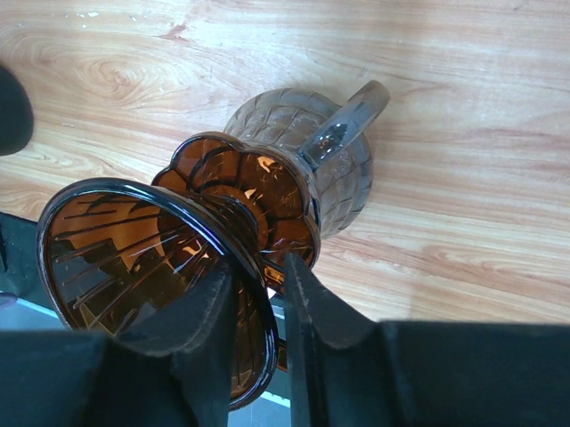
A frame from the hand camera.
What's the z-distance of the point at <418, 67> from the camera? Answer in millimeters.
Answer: 234
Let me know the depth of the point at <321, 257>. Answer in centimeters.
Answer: 31.0
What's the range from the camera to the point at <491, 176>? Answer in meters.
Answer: 0.247
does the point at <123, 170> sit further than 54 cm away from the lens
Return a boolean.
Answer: false
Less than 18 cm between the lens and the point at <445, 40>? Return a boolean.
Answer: false
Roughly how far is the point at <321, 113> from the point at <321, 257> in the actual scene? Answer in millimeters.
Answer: 124
